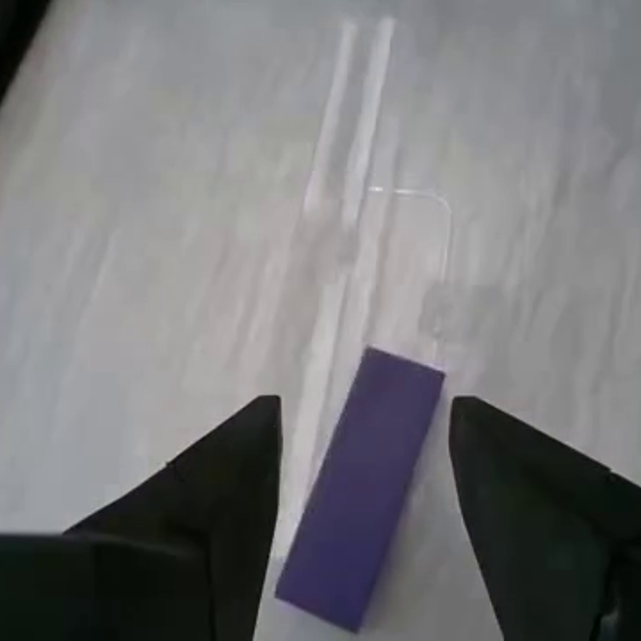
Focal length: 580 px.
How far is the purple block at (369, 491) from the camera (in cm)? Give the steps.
Actual size ≈ 2.6 cm
Opposite edges: (318, 473), (402, 503)
Apparent size = √((402 − 318)² + (503 − 473)²) = 89 px
Depth = focal length × actual size ÷ apparent size = 580 × 2.6 ÷ 89 = 16.9 cm
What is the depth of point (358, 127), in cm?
23.3
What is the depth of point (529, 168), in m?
0.213
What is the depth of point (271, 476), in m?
0.094
